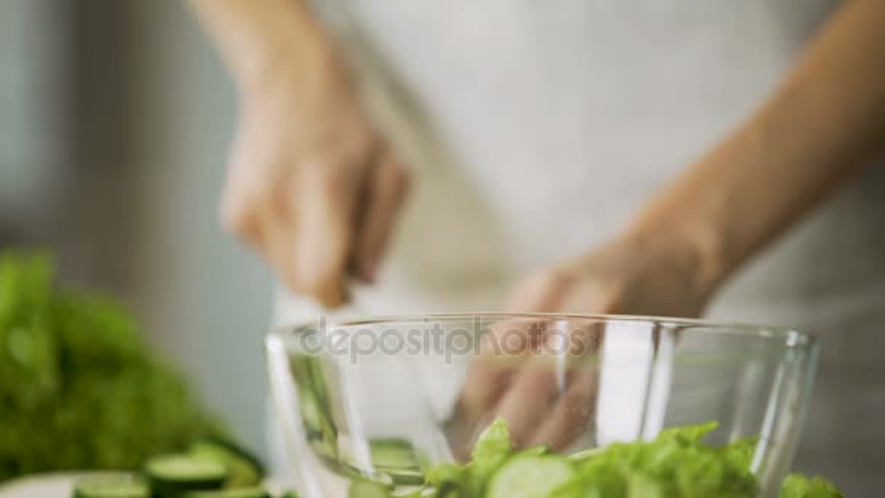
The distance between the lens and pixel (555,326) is 62 cm.
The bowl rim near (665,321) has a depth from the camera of 62 cm.
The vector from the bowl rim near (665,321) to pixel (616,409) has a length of 4 cm.
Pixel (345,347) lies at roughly 64 cm from the camera.
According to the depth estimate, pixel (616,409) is 61 cm from the camera.
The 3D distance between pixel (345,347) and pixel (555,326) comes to 9 cm.
